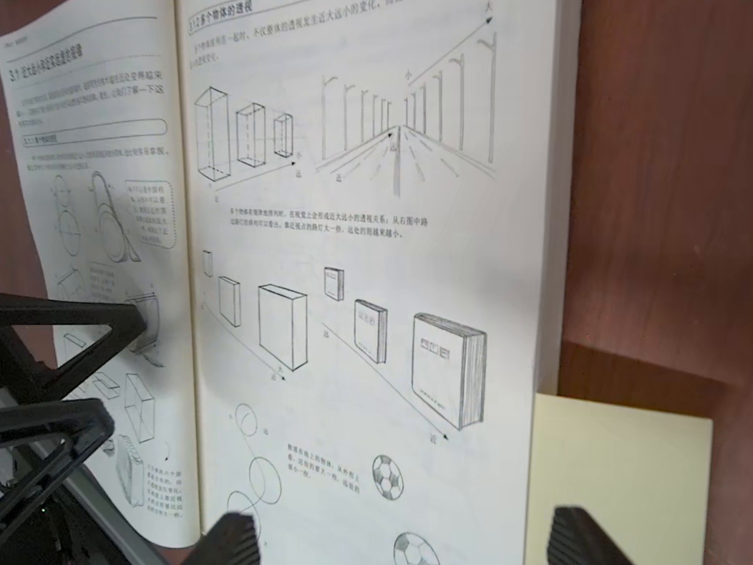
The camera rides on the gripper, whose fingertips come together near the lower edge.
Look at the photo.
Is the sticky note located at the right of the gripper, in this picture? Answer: Yes
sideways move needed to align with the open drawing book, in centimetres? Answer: Left: 1.3 cm
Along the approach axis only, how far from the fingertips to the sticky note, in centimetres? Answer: 3.2 cm
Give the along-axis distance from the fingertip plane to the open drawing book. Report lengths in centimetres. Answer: 11.2 cm
